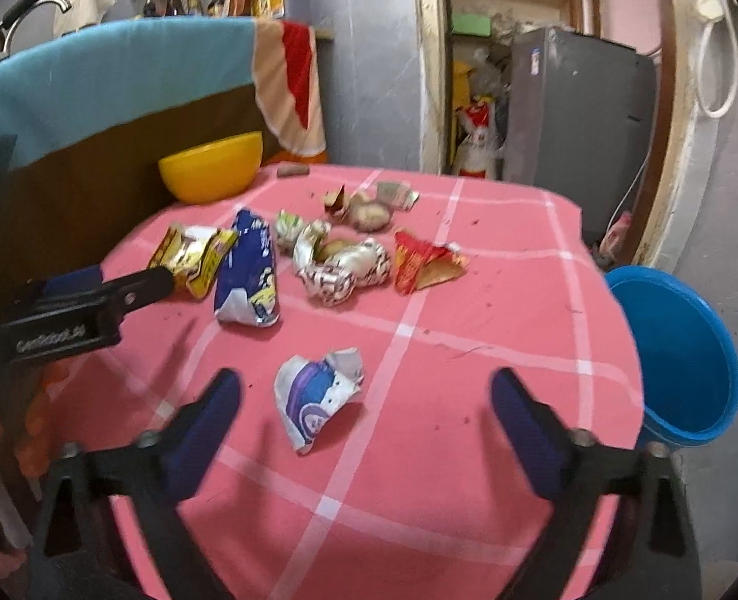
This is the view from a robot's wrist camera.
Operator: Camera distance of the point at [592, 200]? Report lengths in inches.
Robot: 36 inches
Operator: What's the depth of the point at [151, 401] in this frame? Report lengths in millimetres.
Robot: 141 millimetres
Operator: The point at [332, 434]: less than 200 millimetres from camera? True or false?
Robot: True
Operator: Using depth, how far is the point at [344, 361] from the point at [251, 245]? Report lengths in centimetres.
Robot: 14 centimetres
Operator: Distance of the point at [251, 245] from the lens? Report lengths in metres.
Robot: 0.23 metres
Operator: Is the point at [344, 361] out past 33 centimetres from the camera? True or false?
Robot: False
